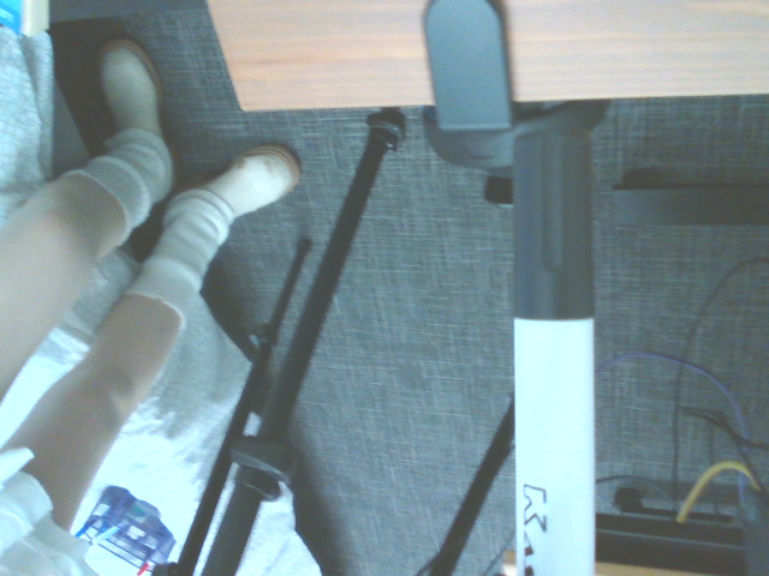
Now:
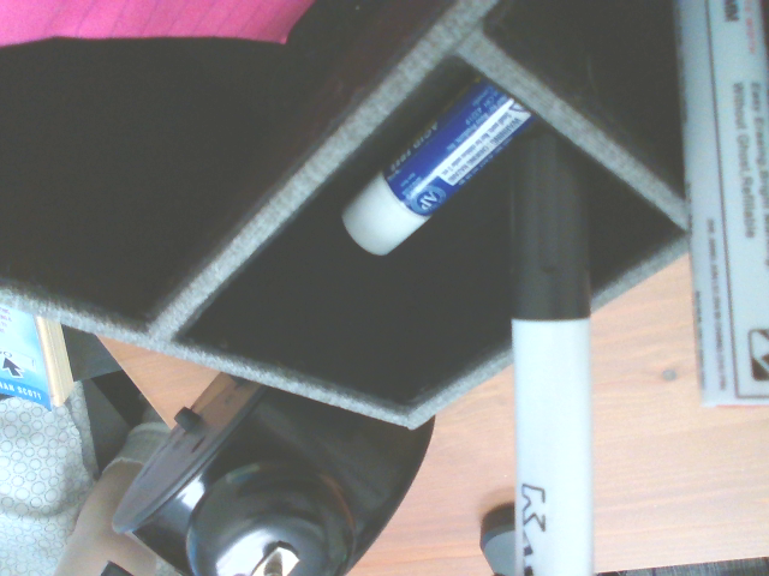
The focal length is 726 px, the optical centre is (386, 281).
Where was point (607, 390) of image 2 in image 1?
out of view
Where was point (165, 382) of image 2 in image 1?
out of view
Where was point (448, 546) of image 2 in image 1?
[380, 50]
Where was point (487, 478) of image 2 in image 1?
out of view
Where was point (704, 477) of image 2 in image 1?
out of view
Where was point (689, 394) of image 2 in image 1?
out of view
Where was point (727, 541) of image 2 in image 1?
[638, 74]
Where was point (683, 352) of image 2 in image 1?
out of view
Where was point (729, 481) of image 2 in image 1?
out of view
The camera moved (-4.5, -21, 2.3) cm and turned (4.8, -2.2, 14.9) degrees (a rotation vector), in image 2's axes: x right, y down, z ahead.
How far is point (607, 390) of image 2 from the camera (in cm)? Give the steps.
Match in image 1: out of view, so can't triangulate
Estimated depth ≈ 27.9 cm
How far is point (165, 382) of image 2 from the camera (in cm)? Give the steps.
Match in image 1: out of view, so can't triangulate
Estimated depth ≈ 31.2 cm
